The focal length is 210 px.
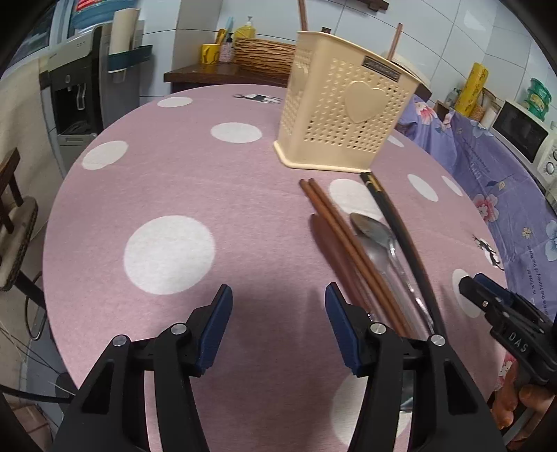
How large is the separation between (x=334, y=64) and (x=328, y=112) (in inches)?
2.11

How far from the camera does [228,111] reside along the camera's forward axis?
31.7 cm

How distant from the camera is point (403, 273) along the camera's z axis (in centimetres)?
17.3

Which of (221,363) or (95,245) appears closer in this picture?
(221,363)

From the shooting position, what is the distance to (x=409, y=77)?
6.04 inches

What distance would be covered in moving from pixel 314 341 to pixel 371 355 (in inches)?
2.60

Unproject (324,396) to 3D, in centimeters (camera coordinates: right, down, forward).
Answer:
(2.7, 9.9, 9.9)

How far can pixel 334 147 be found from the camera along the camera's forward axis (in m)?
0.227

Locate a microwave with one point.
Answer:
[522, 136]

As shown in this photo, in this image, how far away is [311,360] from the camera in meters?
0.113

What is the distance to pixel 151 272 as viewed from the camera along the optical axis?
0.125 metres

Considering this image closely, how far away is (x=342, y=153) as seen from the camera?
0.237 metres

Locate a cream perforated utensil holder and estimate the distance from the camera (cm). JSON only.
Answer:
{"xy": [341, 115], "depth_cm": 19.1}

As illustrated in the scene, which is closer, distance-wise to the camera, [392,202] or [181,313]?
[181,313]

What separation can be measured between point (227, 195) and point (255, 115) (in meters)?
0.217

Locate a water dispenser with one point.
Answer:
[75,90]

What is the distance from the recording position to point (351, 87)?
0.533 ft

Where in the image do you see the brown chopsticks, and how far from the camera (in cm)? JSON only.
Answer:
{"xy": [345, 240], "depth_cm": 16.7}

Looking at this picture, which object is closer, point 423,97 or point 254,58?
point 254,58

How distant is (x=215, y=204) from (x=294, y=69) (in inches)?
6.57

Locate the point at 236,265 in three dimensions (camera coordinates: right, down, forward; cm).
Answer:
(-3.0, 2.2, 14.5)
